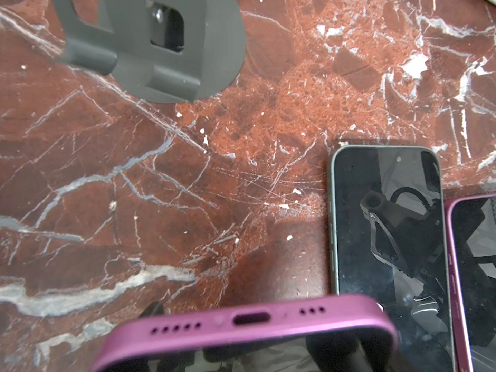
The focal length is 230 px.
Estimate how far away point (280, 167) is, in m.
0.139
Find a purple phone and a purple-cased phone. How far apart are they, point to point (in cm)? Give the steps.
Purple phone: at (307, 344), depth ≈ 5.6 cm
Purple-cased phone: at (162, 334), depth ≈ 5.0 cm
Offset across the image ≈ 3.3 cm
Depth offset = 5.6 − 5.0 = 0.6 cm
Total distance = √(offset across the image² + depth offset²) = √(3.3² + 0.6²) = 3.4 cm
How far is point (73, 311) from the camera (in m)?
0.116
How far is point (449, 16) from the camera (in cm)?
16.9
